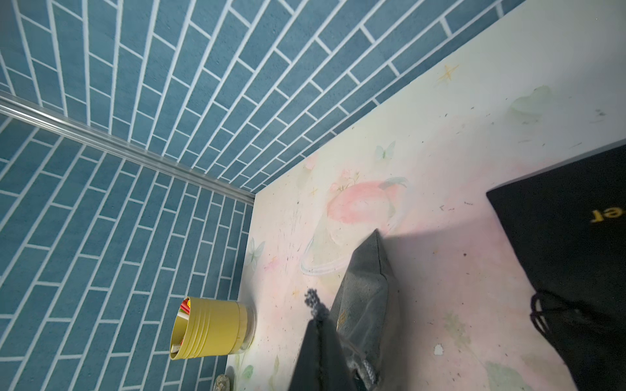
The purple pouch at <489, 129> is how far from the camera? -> not in view
